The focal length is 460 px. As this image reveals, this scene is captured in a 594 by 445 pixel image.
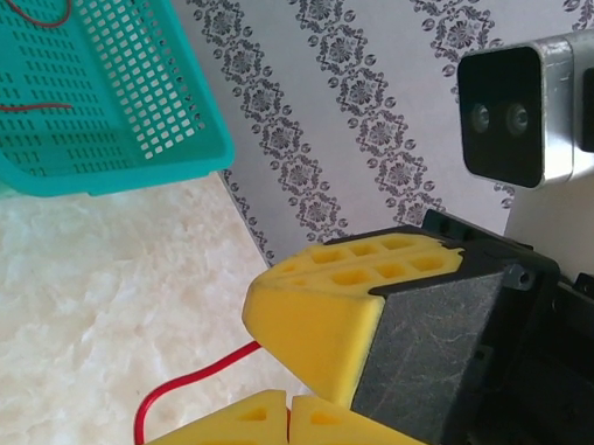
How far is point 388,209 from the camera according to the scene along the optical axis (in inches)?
25.36

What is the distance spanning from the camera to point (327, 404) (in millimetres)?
83

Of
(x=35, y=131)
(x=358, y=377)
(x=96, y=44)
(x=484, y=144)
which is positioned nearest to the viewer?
(x=358, y=377)

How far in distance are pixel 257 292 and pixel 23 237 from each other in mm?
313

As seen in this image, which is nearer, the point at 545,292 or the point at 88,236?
the point at 545,292

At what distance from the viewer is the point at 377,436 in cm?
7.2

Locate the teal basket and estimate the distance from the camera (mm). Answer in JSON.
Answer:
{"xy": [96, 105], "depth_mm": 482}

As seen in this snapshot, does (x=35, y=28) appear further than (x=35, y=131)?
Yes

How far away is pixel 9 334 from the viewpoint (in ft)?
1.065

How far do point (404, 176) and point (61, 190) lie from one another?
0.448 meters

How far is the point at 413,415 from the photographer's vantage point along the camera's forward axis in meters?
0.127

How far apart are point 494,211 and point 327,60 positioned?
29.3 centimetres

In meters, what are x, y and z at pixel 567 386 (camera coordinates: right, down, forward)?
(0.075, 0.045, 0.125)

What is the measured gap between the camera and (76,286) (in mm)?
385

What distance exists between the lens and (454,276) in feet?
0.406

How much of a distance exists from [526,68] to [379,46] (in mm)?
490

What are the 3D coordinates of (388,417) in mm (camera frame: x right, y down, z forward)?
(25, 54, 125)

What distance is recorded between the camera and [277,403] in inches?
3.26

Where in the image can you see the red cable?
[190, 376]
